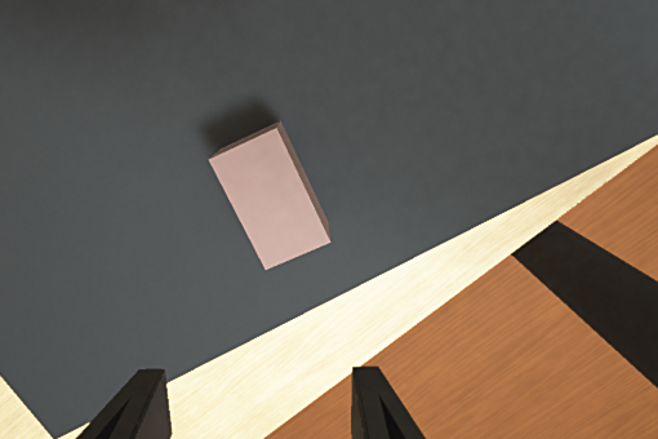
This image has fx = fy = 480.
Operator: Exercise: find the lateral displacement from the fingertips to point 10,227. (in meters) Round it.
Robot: 0.20 meters to the left or so.
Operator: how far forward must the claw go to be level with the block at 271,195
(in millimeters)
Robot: Something like 194 millimeters.
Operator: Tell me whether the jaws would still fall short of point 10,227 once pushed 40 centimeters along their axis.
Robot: no
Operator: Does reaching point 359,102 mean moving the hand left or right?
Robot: Confirmed: right.
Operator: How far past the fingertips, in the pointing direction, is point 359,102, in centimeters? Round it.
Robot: Point 359,102 is 24 centimeters ahead.
